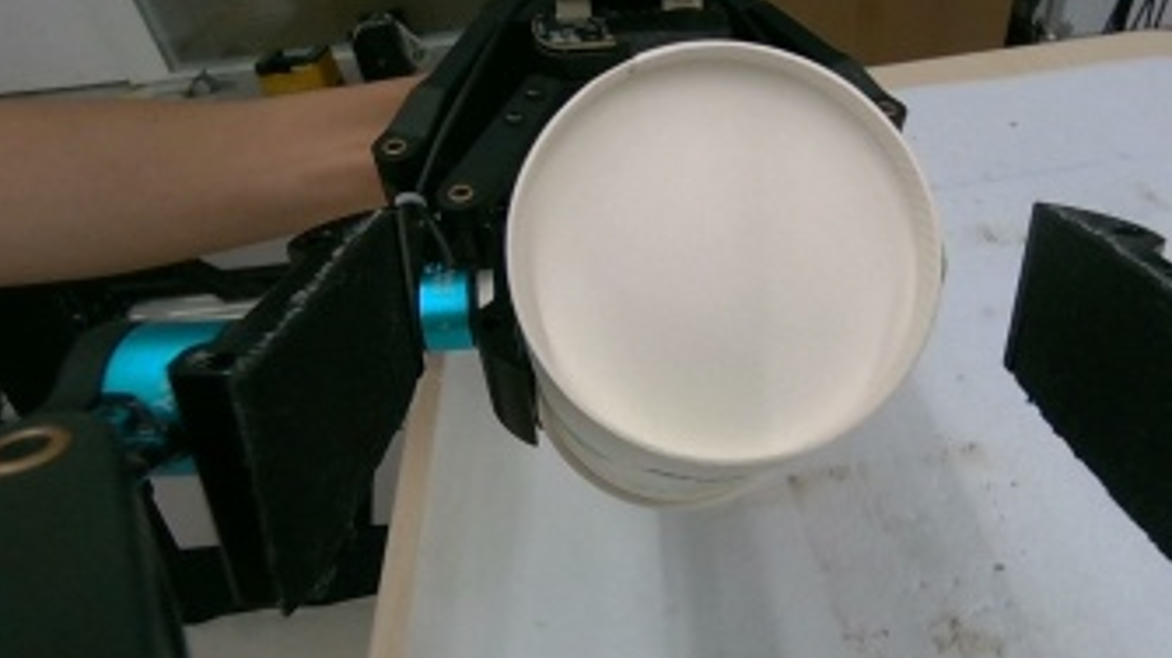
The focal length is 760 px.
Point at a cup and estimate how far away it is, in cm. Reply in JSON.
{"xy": [722, 271], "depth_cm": 10.0}
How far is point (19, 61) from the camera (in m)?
2.07
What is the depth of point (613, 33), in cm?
19.5
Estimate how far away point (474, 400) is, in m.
0.34
